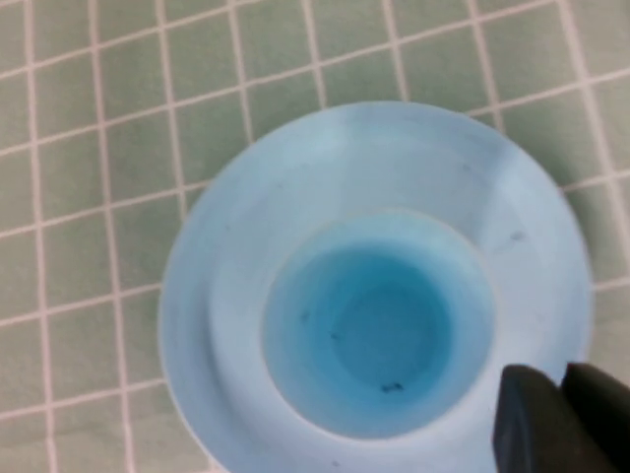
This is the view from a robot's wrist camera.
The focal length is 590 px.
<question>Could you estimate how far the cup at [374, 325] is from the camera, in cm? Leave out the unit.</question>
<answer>29.0</answer>
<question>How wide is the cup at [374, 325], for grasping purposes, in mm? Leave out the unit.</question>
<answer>113</answer>
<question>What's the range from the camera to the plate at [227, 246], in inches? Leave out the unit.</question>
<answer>12.0</answer>
